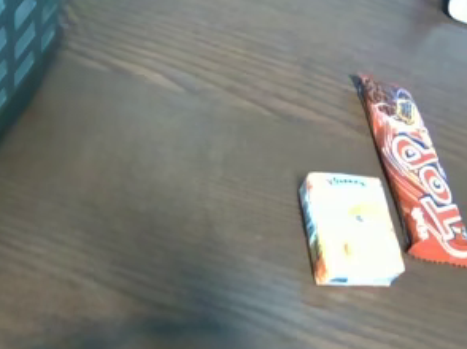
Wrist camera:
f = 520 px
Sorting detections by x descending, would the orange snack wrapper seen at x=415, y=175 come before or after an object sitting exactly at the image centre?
Before.
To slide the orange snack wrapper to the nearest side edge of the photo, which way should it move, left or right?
Right.
